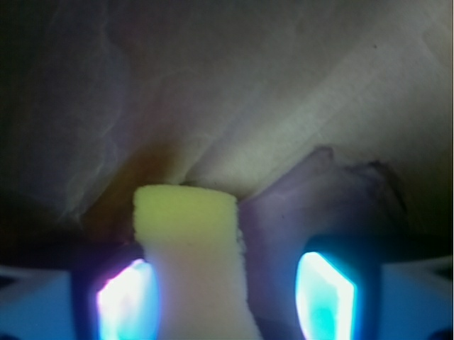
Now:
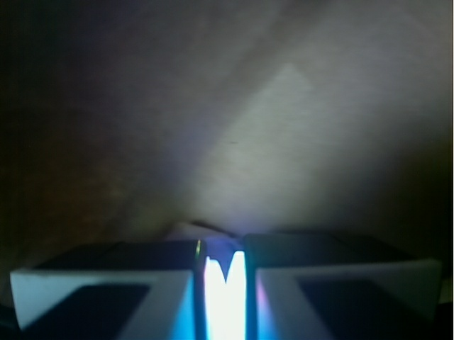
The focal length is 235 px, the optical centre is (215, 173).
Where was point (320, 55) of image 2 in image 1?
out of view
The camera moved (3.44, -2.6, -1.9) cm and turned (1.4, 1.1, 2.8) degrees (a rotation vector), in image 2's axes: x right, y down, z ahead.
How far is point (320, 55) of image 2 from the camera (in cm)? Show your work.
Same point in image 1: out of view, so can't triangulate
Depth: about 6.1 cm
